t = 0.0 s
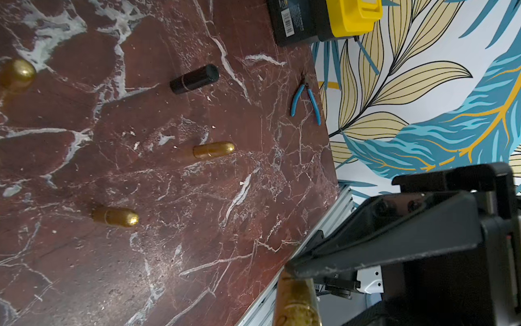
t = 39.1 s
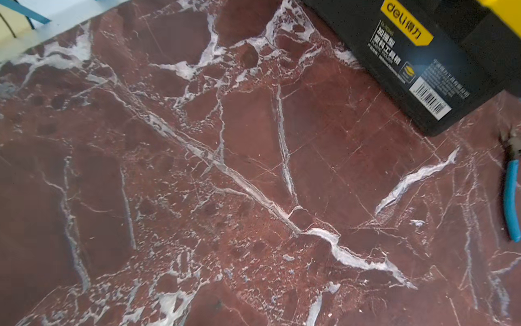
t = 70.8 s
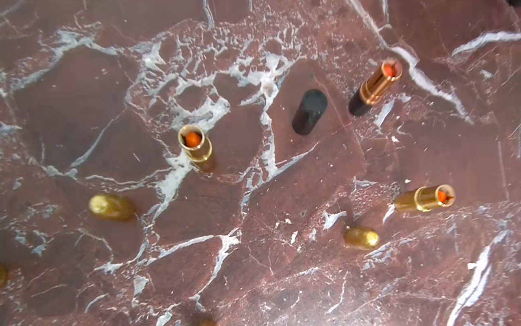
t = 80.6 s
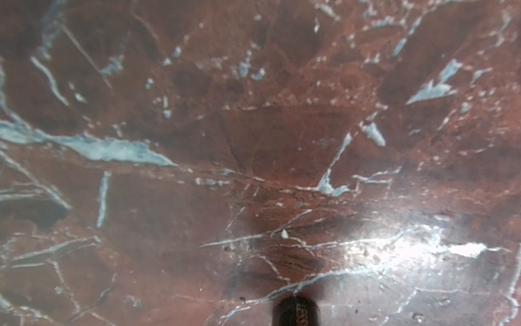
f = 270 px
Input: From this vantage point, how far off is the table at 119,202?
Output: The image puts the table at 119,202 at a depth of 4.1 inches.
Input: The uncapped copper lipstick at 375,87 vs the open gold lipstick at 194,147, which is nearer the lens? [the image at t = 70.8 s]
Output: Looking at the uncapped copper lipstick at 375,87 and the open gold lipstick at 194,147, the camera sits closer to the open gold lipstick.
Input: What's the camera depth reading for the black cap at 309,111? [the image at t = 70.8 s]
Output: As far as I can tell, the black cap at 309,111 is 8.3 inches from the camera.
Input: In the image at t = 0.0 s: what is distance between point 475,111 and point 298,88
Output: distance from point 475,111 to point 298,88 is roughly 15.7 inches
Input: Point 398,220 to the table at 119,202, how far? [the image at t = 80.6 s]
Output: Straight-line distance, point 398,220 to the table at 119,202: 4.0 inches.
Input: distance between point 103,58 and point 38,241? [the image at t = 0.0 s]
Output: The straight-line distance between point 103,58 and point 38,241 is 7.6 inches.
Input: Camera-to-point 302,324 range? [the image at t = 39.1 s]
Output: From the lens, point 302,324 is about 8.5 inches away.
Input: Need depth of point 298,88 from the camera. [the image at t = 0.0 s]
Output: Point 298,88 has a depth from the camera of 25.3 inches.
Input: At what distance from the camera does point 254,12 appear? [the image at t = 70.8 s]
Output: As far as I can tell, point 254,12 is 10.9 inches from the camera.
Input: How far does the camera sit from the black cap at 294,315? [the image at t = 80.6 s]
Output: As far as I can tell, the black cap at 294,315 is 3.7 inches from the camera.
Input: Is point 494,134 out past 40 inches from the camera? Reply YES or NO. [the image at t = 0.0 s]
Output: NO
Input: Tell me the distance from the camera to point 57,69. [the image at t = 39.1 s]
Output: The distance between the lens and point 57,69 is 11.3 inches.
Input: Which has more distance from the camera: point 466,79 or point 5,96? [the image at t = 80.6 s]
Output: Looking at point 5,96 and point 466,79, the one further back is point 5,96.
